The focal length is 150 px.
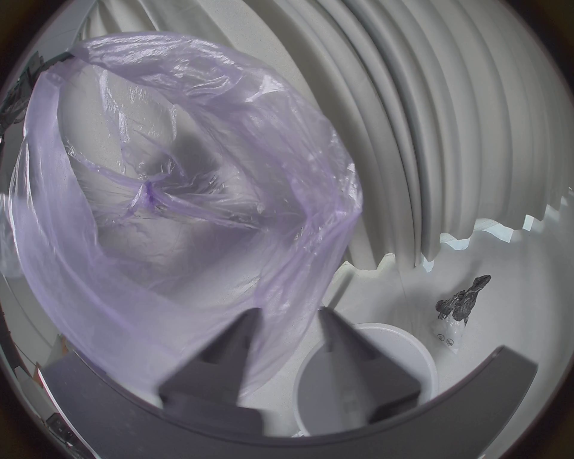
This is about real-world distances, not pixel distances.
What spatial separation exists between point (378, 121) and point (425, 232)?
0.309 m

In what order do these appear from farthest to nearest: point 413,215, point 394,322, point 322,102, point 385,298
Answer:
point 385,298 > point 394,322 > point 413,215 > point 322,102

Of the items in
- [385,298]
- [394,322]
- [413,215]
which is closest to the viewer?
[413,215]

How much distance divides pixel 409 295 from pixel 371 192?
35.7 centimetres

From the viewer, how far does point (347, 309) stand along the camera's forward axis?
0.487 m

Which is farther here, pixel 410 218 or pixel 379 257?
pixel 379 257

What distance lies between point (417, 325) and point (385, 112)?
53.8 cm

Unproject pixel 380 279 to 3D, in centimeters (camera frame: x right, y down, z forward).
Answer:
(34.6, 18.1, 50.7)

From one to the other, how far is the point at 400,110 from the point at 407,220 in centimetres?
24.9

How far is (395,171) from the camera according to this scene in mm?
269

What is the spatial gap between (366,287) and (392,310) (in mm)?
131

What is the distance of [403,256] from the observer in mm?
400

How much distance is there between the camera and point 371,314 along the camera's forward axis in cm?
42.8

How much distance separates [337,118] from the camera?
278 millimetres

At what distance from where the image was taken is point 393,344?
20.7 cm

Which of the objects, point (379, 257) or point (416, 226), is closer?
point (416, 226)

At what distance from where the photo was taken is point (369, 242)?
0.421 meters

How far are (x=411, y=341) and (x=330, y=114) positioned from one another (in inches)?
16.99

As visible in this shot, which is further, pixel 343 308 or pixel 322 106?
pixel 343 308

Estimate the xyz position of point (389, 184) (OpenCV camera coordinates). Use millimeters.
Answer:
(231, -102, 300)

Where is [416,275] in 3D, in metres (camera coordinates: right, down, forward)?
(0.450, 0.155, 0.431)

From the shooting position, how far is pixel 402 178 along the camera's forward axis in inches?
10.59

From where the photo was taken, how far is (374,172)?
357 millimetres
